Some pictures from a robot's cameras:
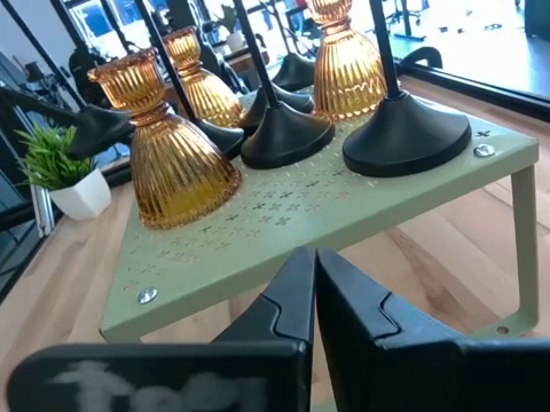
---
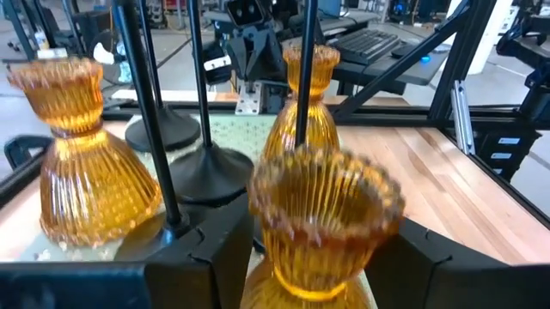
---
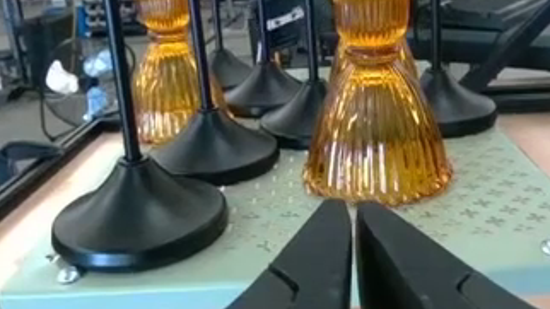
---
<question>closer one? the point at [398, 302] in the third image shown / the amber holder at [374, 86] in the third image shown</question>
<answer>I'd say the point at [398, 302] in the third image shown.</answer>
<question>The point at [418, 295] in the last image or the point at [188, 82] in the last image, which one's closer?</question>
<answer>The point at [418, 295] in the last image is closer to the camera.</answer>
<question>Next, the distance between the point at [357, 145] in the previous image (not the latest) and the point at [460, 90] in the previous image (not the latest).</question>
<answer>I'd say 25 centimetres.</answer>
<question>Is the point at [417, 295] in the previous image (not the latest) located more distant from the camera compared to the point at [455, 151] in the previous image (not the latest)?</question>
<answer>No.</answer>
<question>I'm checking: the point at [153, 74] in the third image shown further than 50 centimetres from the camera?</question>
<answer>No.</answer>
